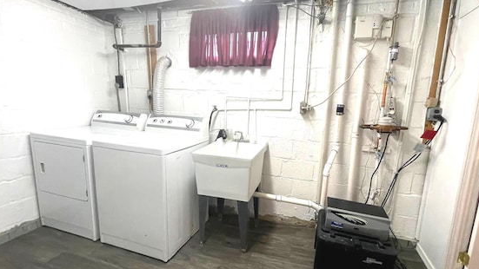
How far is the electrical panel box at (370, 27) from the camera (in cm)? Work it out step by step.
Endpoints: (354, 27), (392, 27)
Physical size ~ 31.1 cm
Size in the image = 392 - 354 = 38 px
Focal length ~ 210 px
Depth = focal length * physical size / size in the image = 210 * 31.1 / 38 = 171.9 cm
